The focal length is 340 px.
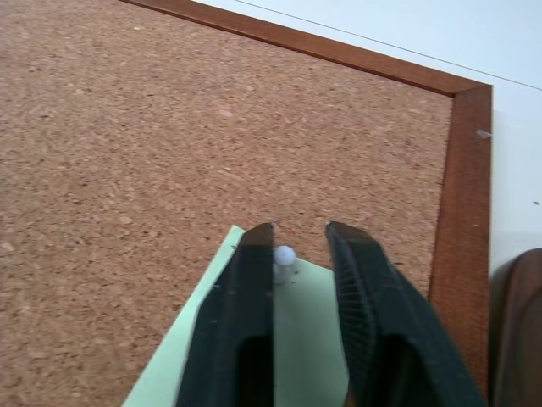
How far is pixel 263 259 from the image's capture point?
0.079 metres

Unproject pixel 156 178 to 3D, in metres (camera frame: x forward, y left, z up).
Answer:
(0.124, 0.041, 0.010)

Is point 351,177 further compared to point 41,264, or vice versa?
point 351,177

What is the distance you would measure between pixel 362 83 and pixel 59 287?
0.156m

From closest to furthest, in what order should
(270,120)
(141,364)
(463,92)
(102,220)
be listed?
(141,364), (102,220), (270,120), (463,92)

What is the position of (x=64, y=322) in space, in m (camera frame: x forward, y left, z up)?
(0.092, 0.057, -0.033)

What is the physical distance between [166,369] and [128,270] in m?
0.032

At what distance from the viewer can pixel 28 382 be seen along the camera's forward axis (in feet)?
0.275

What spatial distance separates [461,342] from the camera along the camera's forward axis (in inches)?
3.76

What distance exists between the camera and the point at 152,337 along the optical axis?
0.302 feet

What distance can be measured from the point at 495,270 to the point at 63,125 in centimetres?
18.0

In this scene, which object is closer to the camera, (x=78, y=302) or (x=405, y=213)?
(x=78, y=302)

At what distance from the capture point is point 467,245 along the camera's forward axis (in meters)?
0.115

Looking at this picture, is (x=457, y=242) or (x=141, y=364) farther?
(x=457, y=242)

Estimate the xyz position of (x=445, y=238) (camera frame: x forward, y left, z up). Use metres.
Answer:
(0.116, -0.063, -0.012)

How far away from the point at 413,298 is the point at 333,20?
208mm

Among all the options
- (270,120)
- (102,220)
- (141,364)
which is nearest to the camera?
(141,364)

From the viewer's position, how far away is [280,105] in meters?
0.153

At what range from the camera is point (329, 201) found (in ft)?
0.406

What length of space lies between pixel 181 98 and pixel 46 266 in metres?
0.088

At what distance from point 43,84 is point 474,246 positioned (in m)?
0.191

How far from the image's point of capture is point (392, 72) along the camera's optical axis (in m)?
0.171

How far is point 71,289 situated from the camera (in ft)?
0.321
